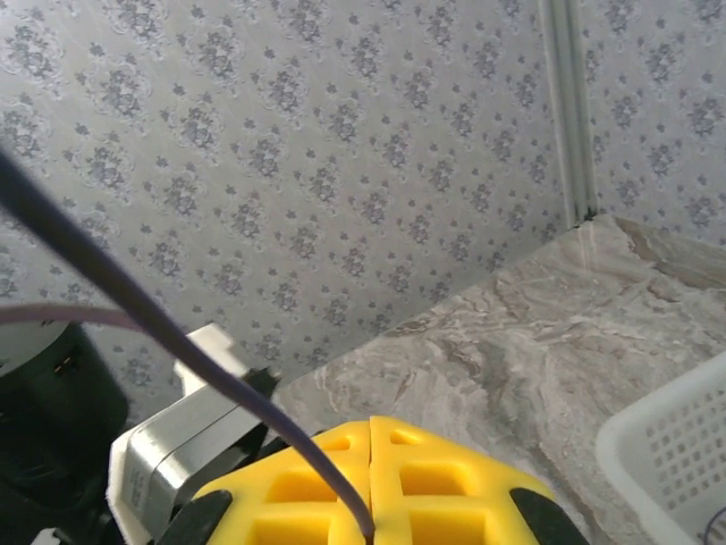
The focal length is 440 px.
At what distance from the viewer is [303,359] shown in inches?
27.85

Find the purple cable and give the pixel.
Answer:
(149, 312)

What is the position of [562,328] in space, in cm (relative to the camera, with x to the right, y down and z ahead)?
(24.5, 6.9, 54.7)

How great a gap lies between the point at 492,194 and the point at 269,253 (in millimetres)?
370

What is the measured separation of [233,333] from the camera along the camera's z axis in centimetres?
64.7

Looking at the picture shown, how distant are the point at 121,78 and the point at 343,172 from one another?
28.3cm

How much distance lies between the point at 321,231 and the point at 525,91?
37.8 centimetres

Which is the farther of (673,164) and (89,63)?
(673,164)

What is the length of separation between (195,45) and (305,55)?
128mm

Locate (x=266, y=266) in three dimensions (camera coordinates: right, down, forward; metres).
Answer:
(-0.140, -0.010, 0.628)

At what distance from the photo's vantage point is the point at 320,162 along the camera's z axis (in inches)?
23.69

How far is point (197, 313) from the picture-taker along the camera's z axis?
618 millimetres

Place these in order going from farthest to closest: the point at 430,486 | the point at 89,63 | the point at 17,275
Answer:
the point at 17,275, the point at 89,63, the point at 430,486

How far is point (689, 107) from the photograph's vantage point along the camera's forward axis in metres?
0.54

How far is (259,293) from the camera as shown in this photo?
63.9 cm

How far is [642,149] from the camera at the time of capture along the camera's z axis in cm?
62.9

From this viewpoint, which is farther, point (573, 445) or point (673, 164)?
point (673, 164)

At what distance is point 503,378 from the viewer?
20.22 inches
